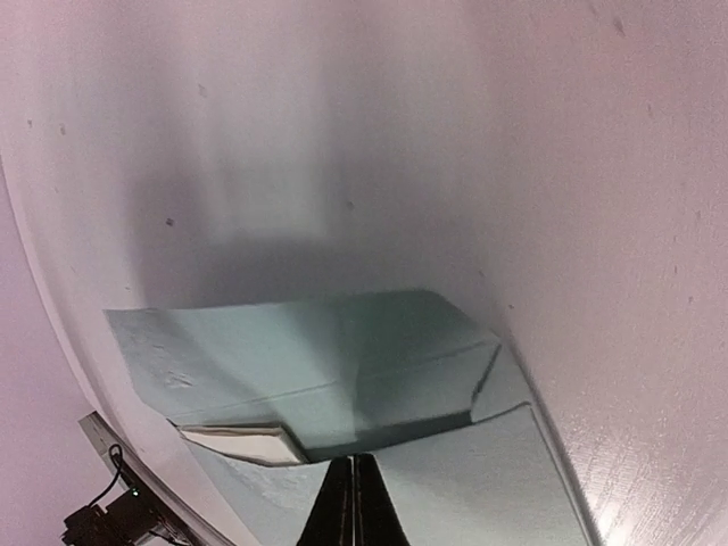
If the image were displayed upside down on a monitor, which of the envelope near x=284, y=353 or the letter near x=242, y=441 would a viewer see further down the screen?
The envelope

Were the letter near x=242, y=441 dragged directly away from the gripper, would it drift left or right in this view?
Left

